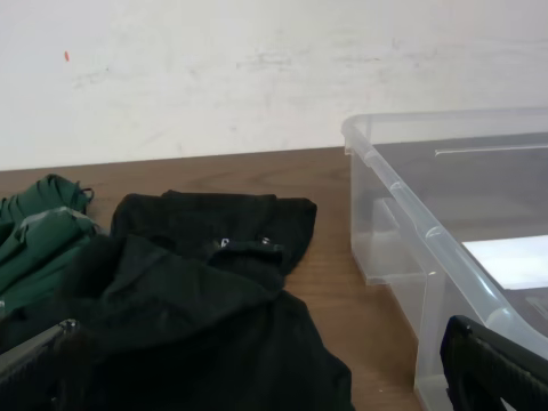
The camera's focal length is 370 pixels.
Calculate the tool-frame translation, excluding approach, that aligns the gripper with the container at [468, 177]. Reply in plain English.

The gripper should go 216 millimetres right and 67 millimetres down.

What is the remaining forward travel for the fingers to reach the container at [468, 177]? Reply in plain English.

280 millimetres.

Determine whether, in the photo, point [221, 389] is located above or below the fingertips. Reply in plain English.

Point [221, 389] appears below the fingertips in the photo.

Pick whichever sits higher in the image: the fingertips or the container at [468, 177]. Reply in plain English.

In the image, the container at [468, 177] appears higher than the fingertips.

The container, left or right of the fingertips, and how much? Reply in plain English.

216 millimetres right to line up with the container.

